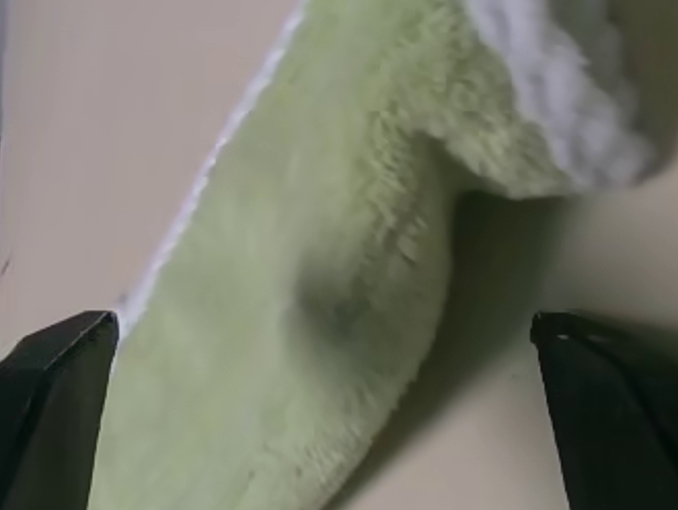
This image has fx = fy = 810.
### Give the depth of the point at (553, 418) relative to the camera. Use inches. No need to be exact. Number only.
5

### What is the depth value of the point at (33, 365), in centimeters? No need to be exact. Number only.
10

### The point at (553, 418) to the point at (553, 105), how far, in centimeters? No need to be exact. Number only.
5

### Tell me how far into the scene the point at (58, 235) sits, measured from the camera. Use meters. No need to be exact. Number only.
0.53

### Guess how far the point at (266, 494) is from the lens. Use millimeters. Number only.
193

